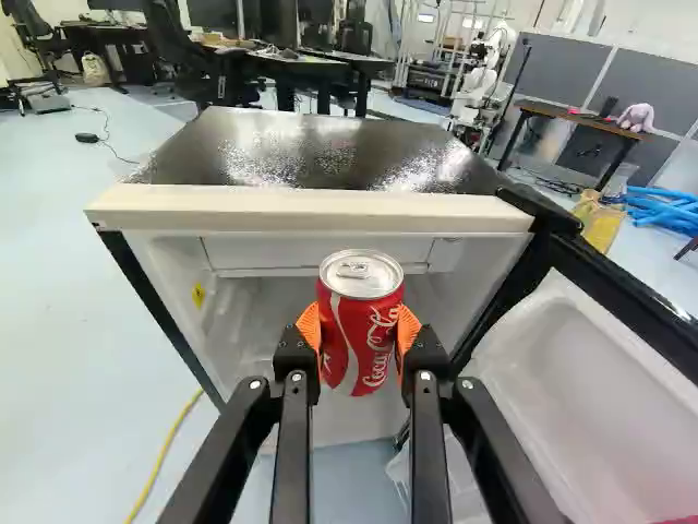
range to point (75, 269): 1160 mm
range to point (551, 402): 295 mm
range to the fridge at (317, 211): 244 mm
